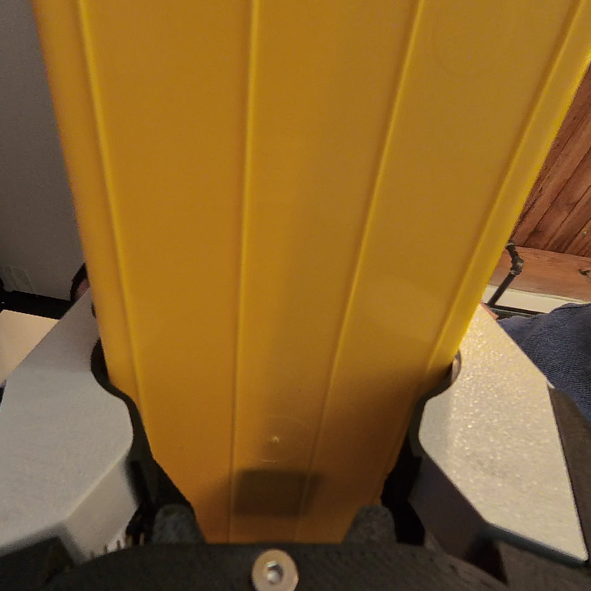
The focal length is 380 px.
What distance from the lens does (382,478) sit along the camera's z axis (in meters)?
0.11

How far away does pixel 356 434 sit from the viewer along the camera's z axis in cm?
9.9

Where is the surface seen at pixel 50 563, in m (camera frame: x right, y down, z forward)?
(-0.035, 0.038, 0.051)

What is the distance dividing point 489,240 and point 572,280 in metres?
2.80

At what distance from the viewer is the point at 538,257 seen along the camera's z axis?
8.206ft

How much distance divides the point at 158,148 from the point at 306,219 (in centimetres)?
2.7

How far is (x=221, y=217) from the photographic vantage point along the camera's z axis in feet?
0.22

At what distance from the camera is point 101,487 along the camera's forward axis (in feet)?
0.20

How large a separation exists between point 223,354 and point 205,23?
0.06m

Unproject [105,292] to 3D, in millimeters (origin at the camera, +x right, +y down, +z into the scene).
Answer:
(-38, 0, 74)

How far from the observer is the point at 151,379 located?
0.09 m

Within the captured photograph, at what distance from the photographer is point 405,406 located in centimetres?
9.6

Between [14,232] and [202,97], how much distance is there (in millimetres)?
931

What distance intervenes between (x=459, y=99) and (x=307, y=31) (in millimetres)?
25

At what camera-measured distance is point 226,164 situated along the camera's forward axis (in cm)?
6.4

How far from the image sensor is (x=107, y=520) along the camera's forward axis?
6.2 centimetres

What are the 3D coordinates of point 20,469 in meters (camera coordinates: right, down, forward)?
(-0.048, 0.031, 0.062)
